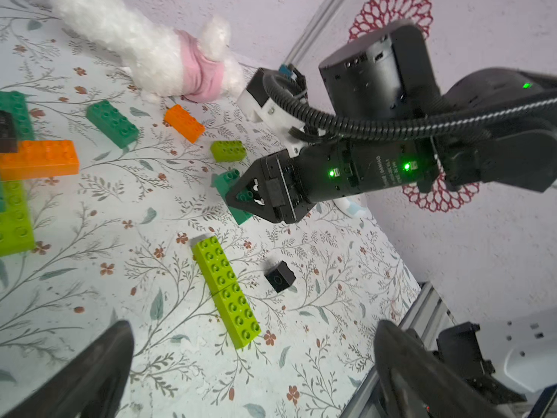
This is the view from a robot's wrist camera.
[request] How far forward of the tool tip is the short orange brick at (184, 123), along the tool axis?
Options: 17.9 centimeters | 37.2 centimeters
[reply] 37.2 centimeters
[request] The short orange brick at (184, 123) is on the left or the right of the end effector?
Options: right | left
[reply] left
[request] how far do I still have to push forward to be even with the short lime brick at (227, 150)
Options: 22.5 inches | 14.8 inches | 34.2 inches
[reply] 14.8 inches
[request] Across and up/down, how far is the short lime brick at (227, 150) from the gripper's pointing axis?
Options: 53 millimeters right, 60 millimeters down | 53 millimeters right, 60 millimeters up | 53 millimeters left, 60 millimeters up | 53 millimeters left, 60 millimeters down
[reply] 53 millimeters left, 60 millimeters down
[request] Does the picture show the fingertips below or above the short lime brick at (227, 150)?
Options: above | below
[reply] below
